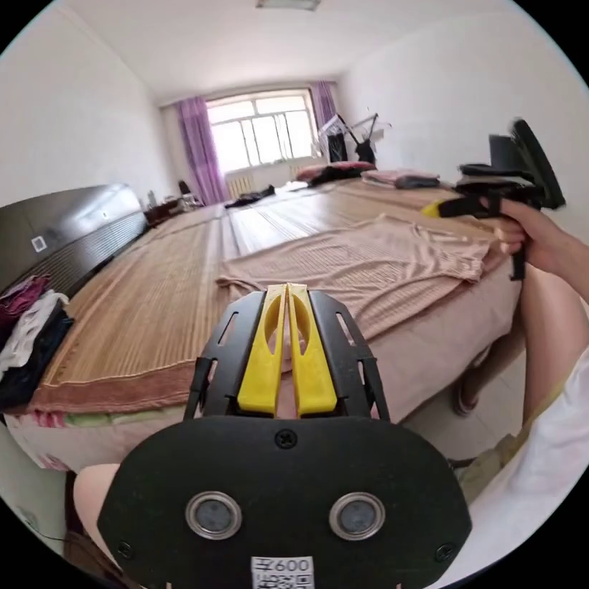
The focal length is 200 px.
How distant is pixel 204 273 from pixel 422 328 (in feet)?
2.06

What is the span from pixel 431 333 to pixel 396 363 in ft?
0.30

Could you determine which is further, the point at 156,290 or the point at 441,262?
the point at 156,290

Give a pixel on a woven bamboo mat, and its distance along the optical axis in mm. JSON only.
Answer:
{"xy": [153, 291], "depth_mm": 584}

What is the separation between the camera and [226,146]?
3765 mm

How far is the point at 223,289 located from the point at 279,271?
16.0 centimetres

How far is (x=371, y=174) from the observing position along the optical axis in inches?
48.77

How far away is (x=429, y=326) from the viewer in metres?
0.32

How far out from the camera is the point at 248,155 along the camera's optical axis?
397.9 centimetres

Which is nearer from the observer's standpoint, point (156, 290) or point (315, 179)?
point (156, 290)

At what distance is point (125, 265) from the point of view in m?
0.94

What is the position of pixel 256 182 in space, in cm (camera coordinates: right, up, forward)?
(-87.7, 266.5, 433.0)

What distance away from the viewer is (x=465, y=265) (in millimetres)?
390

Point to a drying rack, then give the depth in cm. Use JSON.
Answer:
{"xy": [355, 132], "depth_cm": 292.8}

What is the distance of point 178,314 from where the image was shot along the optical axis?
0.46m

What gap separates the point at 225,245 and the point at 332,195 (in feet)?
2.88

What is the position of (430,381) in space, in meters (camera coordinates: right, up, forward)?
(0.255, -0.163, 0.313)

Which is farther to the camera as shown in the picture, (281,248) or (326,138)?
(326,138)

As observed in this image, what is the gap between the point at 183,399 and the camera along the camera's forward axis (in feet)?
0.86
